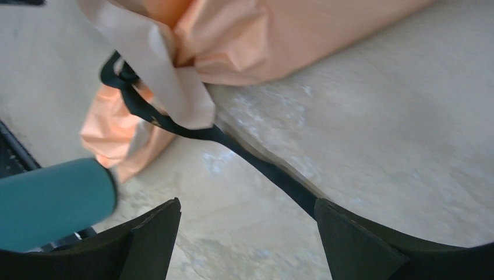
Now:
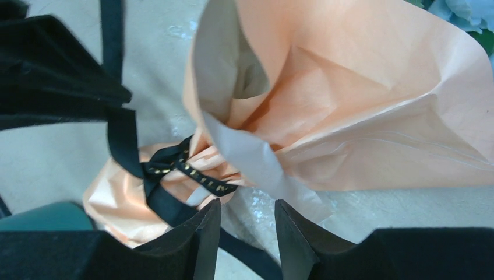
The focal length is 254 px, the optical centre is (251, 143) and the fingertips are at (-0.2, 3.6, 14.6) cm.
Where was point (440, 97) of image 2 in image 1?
out of view
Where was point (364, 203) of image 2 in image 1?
[341, 82]
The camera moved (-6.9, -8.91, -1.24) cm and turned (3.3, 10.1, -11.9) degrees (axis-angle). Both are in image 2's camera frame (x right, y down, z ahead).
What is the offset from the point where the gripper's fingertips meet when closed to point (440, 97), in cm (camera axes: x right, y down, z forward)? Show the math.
In image 1: out of view, so can't triangulate
Depth ~ 13.7 cm
Right of the camera = (x - centre x) * depth / focal length = (440 - 251) * 13.7 / 254 = 10.2 cm
Down from the camera = (y - centre y) * depth / focal length = (97 - 143) * 13.7 / 254 = -2.5 cm
From the fingertips = (right, down, depth) - fingertips = (10.2, -2.5, 13.7) - (-0.2, 3.6, 14.6) = (10.4, -6.1, -0.9) cm
Between the fingers? no
